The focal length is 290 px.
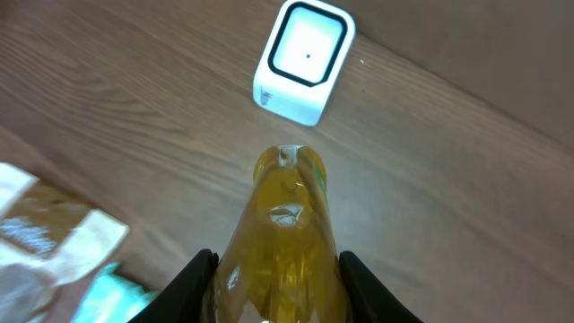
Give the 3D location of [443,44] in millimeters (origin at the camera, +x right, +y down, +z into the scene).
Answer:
(196, -143, 356)

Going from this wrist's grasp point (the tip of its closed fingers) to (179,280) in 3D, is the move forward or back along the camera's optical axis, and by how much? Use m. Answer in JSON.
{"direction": "back", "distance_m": 0.023}

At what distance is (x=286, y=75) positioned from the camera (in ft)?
1.081

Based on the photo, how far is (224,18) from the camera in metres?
0.421

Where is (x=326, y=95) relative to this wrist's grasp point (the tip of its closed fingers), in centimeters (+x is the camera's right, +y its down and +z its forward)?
(4.7, -10.8, 23.4)

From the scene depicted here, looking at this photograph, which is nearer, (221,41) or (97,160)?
(97,160)

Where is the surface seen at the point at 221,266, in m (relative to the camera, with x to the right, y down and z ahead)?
(-0.019, 0.032, 0.088)

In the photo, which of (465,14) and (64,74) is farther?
(64,74)

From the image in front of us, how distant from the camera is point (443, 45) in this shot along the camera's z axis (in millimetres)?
357

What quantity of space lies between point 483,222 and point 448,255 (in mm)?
63

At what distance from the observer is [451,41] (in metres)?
0.347

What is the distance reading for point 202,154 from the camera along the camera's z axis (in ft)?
1.226

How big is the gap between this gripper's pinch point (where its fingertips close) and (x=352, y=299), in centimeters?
2.5

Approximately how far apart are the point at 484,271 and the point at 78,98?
0.565 m

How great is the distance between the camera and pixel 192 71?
40.0 cm

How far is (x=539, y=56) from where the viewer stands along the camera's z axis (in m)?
0.302

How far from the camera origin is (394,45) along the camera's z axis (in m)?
0.403

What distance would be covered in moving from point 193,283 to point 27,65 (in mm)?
493

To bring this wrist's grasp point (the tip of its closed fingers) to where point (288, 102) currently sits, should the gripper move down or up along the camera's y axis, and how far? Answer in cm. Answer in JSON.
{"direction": "up", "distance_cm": 10.3}

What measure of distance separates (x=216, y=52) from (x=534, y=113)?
1.385 feet

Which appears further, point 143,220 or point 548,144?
point 548,144

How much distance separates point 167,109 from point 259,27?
17.5 centimetres

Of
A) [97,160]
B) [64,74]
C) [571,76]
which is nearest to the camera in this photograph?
[571,76]

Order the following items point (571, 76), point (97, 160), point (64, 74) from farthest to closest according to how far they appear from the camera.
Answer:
point (64, 74) → point (97, 160) → point (571, 76)

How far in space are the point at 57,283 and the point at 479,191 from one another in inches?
20.00

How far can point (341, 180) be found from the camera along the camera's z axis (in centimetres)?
37.0

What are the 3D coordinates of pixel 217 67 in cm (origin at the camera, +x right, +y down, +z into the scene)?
(-9.3, -12.8, 40.2)
